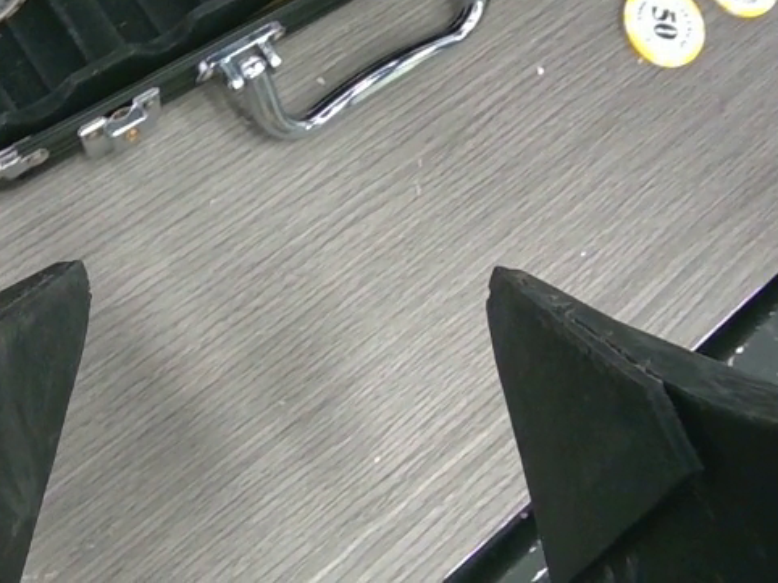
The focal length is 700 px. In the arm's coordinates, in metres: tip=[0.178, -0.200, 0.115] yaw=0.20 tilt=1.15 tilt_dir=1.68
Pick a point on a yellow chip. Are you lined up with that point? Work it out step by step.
Yellow chip: pixel (662, 18)
Going straight down, the gripper lands at: (232, 324)
Error right in the image: about 0.186 m
Error up in the image: about 0.136 m
Image right, in the arm's axes = (cos(yaw), sin(yaw)) = (cos(0.20), sin(0.20)) = (0.980, 0.199)
Image up, in the arm's axes = (-sin(yaw), cos(yaw)) = (-0.199, 0.980)
Move = error right * image right + error up * image up = 0.186 * (0.980, 0.199) + 0.136 * (-0.199, 0.980) = (0.155, 0.170) m
Goal = tip + move = (0.178, -0.200) + (0.155, 0.170) = (0.333, -0.030) m
Distance to move = sqrt(0.155^2 + 0.170^2) = 0.230 m
Lined up (within 0.02 m)? 0.230 >= 0.02, so no
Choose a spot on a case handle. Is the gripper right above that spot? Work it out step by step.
Case handle: pixel (244, 62)
Going straight down, the gripper lands at: (232, 324)
Error right in the image: about -0.002 m
Error up in the image: about 0.082 m
Image right, in the arm's axes = (cos(yaw), sin(yaw)) = (cos(0.20), sin(0.20)) = (0.980, 0.199)
Image up, in the arm's axes = (-sin(yaw), cos(yaw)) = (-0.199, 0.980)
Move = error right * image right + error up * image up = -0.002 * (0.980, 0.199) + 0.082 * (-0.199, 0.980) = (-0.018, 0.080) m
Goal = tip + move = (0.178, -0.200) + (-0.018, 0.080) = (0.160, -0.120) m
Distance to move = sqrt((-0.018)^2 + 0.080^2) = 0.082 m
Lined up (within 0.02 m)? 0.082 >= 0.02, so no
